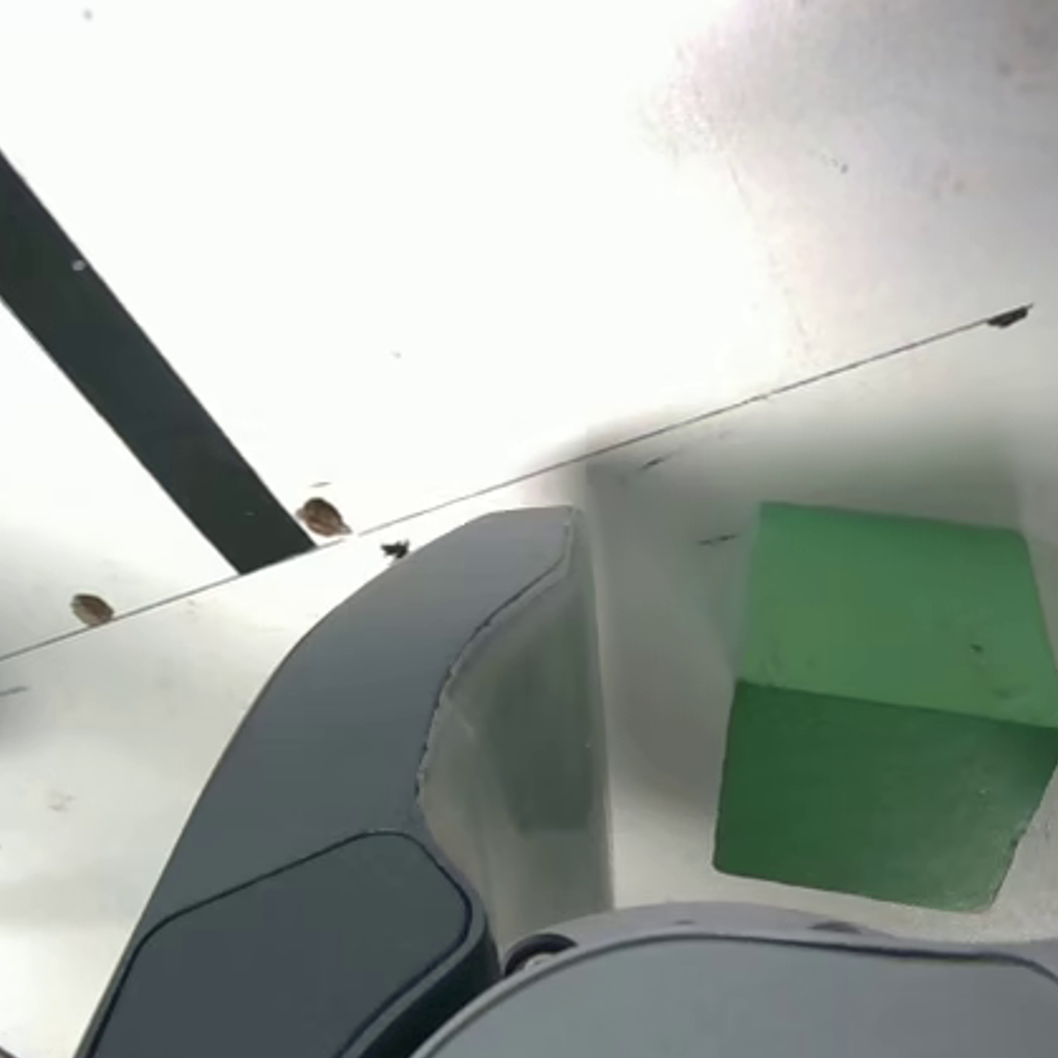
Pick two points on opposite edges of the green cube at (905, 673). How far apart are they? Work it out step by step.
True size ≈ 5.3 cm
Opposite edges: (875, 897), (926, 521)
Apparent size = √((926 − 875)² + (897 − 521)²) = 379 px
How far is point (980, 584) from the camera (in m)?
0.129
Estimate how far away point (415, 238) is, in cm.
13.3
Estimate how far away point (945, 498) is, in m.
0.141
